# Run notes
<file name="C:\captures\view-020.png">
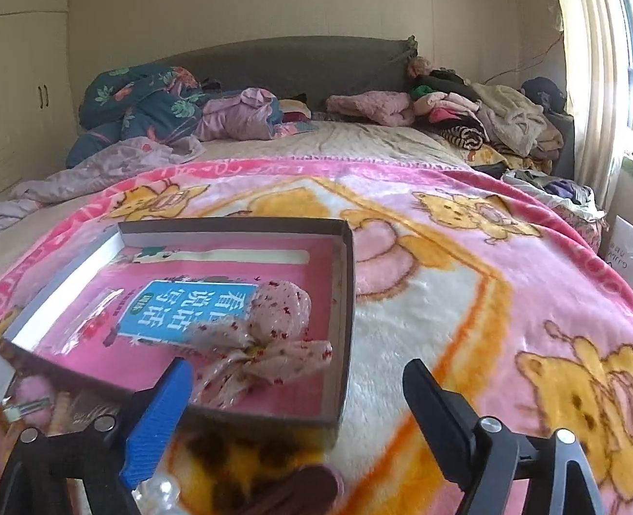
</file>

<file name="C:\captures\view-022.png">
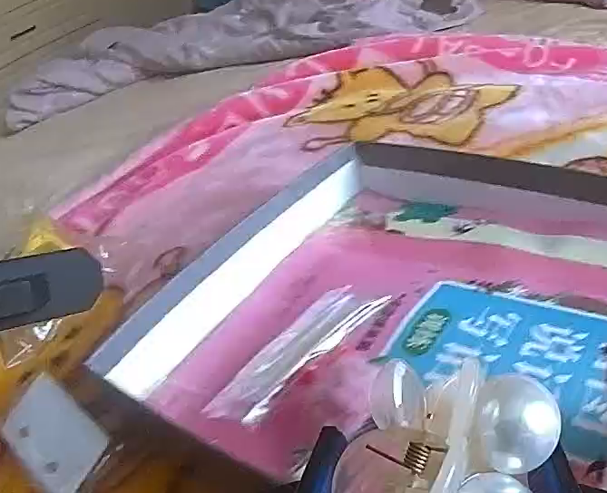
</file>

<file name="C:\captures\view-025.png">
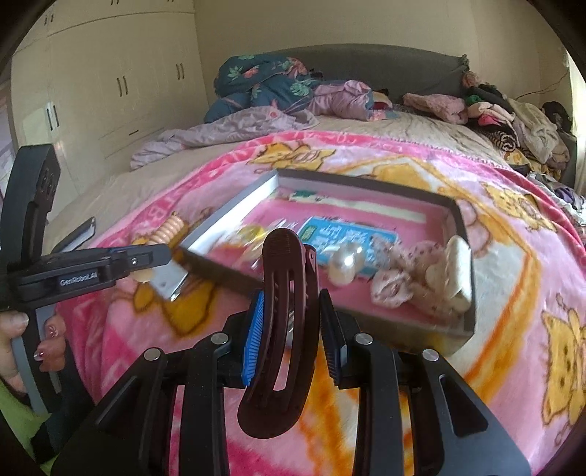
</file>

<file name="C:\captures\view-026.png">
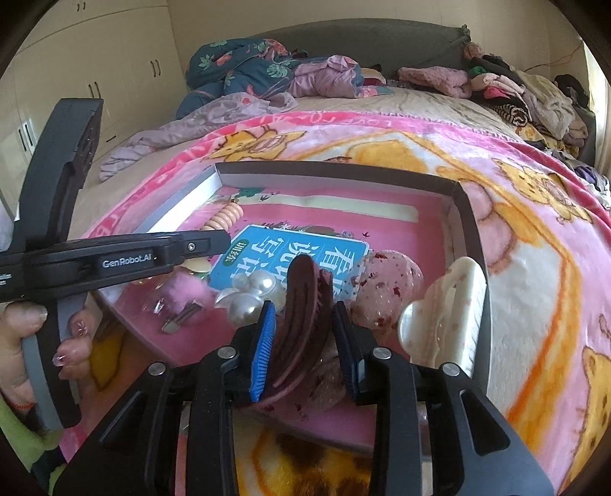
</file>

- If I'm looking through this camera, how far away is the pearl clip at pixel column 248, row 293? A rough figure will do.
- Approx. 13 cm
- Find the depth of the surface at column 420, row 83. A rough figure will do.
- Approx. 107 cm
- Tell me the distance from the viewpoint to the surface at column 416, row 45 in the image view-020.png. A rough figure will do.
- Approx. 159 cm
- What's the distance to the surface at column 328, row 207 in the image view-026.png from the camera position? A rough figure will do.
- Approx. 24 cm
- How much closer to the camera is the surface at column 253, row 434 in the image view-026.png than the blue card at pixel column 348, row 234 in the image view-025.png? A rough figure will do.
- 17 cm
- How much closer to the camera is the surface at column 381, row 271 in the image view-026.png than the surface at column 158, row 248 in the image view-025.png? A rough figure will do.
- 4 cm
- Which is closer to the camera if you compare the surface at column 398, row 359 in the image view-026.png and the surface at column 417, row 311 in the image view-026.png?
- The surface at column 398, row 359 in the image view-026.png
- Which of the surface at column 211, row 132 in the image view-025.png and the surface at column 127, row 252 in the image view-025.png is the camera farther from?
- The surface at column 211, row 132 in the image view-025.png
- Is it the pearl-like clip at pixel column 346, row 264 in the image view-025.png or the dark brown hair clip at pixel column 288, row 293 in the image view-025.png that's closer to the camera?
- The dark brown hair clip
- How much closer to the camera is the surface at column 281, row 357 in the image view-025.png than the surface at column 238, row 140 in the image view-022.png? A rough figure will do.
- 42 cm
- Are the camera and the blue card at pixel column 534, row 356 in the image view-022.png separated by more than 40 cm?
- No
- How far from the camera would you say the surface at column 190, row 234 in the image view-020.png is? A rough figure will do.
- Approx. 34 cm
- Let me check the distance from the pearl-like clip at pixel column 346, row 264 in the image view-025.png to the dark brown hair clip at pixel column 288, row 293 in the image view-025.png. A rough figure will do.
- Approx. 10 cm
